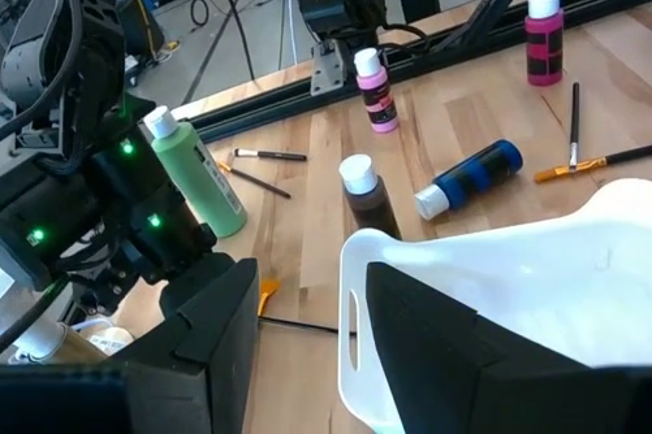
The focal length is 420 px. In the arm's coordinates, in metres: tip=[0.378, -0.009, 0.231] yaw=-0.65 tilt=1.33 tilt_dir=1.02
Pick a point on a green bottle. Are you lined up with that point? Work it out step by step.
Green bottle: at (188, 161)
Going straight down, the gripper lands: below the picture
Gap right in the picture ≈ -0.141 m
Gap up in the picture ≈ 0.299 m
Picture right, in the arm's axes = (cos(yaw), sin(yaw)) = (cos(-0.65), sin(-0.65)) = (0.796, -0.605)
Picture up, in the arm's axes = (-sin(yaw), cos(yaw)) = (0.605, 0.796)
Move = gap right × picture right + gap up × picture up = -0.141 × (0.796, -0.605) + 0.299 × (0.605, 0.796) = (0.069, 0.323) m
Goal = tip + move = (0.378, -0.009) + (0.069, 0.323) = (0.447, 0.314) m
Distance to move = √(0.069² + 0.323²) = 0.330 m
Lined up (within 0.02 m)? 0.330 ≥ 0.02, so no
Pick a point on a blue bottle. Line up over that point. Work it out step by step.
Blue bottle: at (488, 168)
Going straight down, the gripper lands: below the picture
Gap right in the picture ≈ 0.127 m
Gap up in the picture ≈ 0.246 m
Picture right, in the arm's axes = (cos(yaw), sin(yaw)) = (cos(-0.65), sin(-0.65)) = (0.796, -0.605)
Picture up, in the arm's axes = (-sin(yaw), cos(yaw)) = (0.605, 0.796)
Move = gap right × picture right + gap up × picture up = 0.127 × (0.796, -0.605) + 0.246 × (0.605, 0.796) = (0.250, 0.119) m
Goal = tip + move = (0.378, -0.009) + (0.250, 0.119) = (0.628, 0.110) m
Distance to move = √(0.250² + 0.119²) = 0.277 m
Lined up already (within 0.02 m)? 0.277 ≥ 0.02, so no
